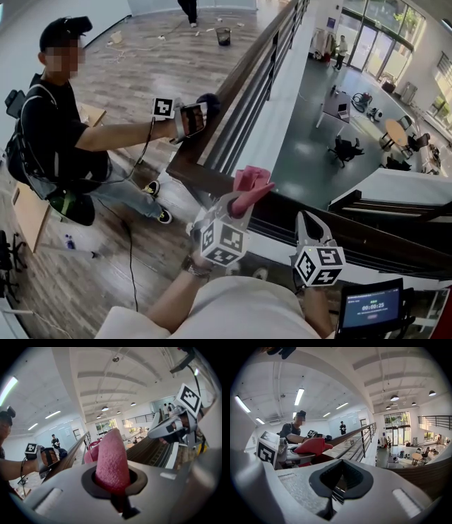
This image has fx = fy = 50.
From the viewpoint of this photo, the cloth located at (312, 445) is 16 cm away.
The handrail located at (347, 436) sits 74 cm from the camera.
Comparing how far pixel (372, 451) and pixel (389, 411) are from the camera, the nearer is pixel (372, 451).
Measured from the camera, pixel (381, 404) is 495 cm away.
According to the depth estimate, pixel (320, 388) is 230 cm from the camera.
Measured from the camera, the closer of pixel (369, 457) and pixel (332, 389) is pixel (369, 457).
